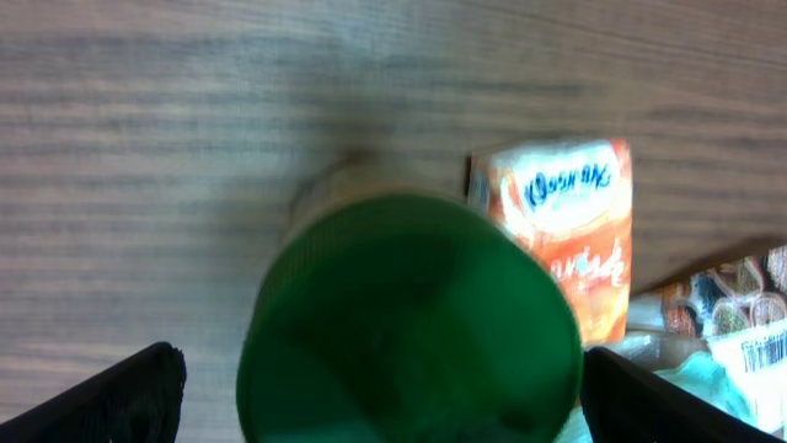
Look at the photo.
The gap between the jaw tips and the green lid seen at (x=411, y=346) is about 2.5 cm.
